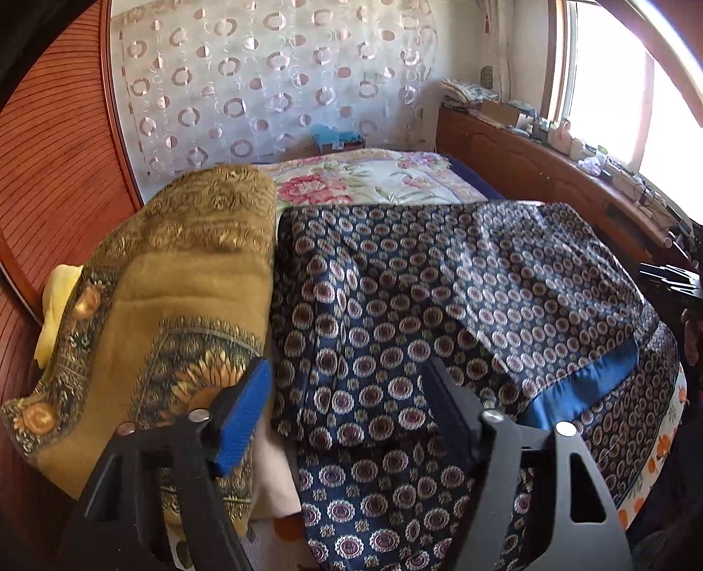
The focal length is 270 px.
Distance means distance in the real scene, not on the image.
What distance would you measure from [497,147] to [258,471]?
197.0cm

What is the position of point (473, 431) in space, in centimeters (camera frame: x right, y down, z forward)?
(3.8, 4.0, 6.5)

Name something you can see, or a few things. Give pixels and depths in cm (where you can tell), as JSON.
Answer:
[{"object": "yellow plush toy", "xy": [57, 308]}, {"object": "navy patterned garment", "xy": [440, 299], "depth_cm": 21.2}, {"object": "plain blue band", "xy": [585, 387]}, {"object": "mustard-gold folded blanket", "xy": [185, 281], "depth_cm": 15.4}, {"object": "wooden wardrobe", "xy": [57, 167]}, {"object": "bed", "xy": [387, 176], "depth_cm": 108.8}]

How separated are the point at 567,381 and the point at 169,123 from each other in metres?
2.148

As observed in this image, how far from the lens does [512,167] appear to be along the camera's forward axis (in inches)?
52.47

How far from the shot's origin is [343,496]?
4.90 inches

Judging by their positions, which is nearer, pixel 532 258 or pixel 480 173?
pixel 532 258

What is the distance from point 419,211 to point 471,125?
1.862 m

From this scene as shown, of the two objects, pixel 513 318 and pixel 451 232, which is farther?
pixel 451 232

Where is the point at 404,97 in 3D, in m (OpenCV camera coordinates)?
(0.446, -1.500, 1.621)

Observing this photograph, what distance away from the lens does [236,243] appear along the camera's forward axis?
0.188 m

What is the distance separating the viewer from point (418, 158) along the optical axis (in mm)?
1280

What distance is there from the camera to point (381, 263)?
0.780ft

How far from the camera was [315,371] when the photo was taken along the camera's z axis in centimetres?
16.6

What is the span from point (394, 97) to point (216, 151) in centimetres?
136.8

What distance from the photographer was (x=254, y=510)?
0.110 metres

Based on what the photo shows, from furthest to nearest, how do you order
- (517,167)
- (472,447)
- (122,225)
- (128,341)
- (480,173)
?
(480,173) > (517,167) > (122,225) > (128,341) > (472,447)

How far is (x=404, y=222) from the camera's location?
0.279m
